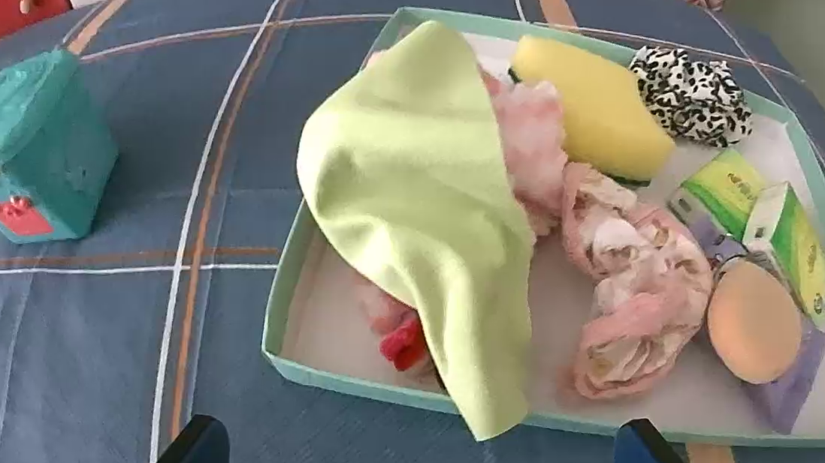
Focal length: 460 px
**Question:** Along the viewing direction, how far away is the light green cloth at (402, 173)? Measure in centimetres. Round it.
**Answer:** Close to 14cm.

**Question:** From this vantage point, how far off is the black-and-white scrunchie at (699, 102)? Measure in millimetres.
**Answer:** 218mm, roughly.

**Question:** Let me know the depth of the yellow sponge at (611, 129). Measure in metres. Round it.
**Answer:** 0.18m.

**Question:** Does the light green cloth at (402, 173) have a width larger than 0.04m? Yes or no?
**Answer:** yes

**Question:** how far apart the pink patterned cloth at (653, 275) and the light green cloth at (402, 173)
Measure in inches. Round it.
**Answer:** Roughly 4in.

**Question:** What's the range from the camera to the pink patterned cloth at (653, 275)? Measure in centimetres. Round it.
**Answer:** Looks like 15cm.

